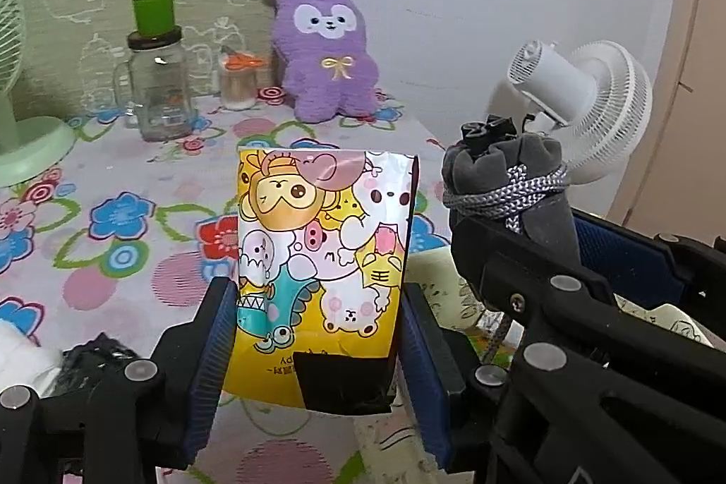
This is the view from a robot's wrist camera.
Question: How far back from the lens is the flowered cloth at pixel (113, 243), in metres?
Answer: Depth: 0.389 metres.

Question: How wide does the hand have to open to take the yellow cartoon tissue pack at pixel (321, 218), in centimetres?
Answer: Approximately 4.2 centimetres.

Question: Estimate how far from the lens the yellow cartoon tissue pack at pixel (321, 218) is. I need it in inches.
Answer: Its depth is about 4.4 inches.

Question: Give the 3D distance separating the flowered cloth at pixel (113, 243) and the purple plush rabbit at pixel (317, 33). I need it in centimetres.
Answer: About 37.8 centimetres, straight-line.

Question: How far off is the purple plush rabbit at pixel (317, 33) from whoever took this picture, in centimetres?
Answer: The camera is 57.5 centimetres from the purple plush rabbit at pixel (317, 33).

